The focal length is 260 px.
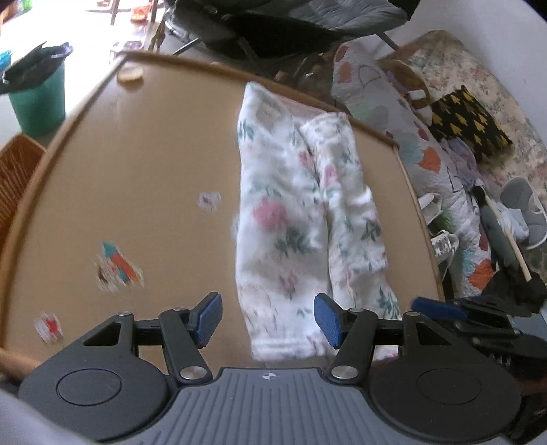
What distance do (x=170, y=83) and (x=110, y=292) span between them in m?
0.24

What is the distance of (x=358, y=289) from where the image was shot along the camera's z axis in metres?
0.21

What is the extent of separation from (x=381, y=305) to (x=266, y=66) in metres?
0.71

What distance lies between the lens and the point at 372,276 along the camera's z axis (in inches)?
8.93

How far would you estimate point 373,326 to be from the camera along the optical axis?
0.09 meters

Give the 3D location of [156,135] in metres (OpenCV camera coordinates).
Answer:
(-0.106, -0.094, 0.209)

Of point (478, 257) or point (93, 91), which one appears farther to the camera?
point (478, 257)

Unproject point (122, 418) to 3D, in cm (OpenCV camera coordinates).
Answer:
(-3.1, 3.8, 3.7)

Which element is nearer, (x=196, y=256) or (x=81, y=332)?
(x=81, y=332)

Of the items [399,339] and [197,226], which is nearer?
[399,339]

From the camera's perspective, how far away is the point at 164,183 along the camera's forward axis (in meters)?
0.19

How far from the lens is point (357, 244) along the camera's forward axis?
0.23m

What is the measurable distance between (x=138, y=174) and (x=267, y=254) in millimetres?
123

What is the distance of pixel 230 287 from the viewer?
180 millimetres

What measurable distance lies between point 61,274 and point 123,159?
0.11 meters

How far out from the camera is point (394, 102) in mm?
805

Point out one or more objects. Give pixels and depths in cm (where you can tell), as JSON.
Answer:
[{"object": "tan table", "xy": [136, 170], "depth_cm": 18.5}, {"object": "patterned quilt", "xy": [427, 150], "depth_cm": 74.3}, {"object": "green cup", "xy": [37, 99]}, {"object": "white floral garment", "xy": [291, 219], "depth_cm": 21.0}, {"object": "wicker basket", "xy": [17, 174]}]

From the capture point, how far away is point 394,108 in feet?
2.62
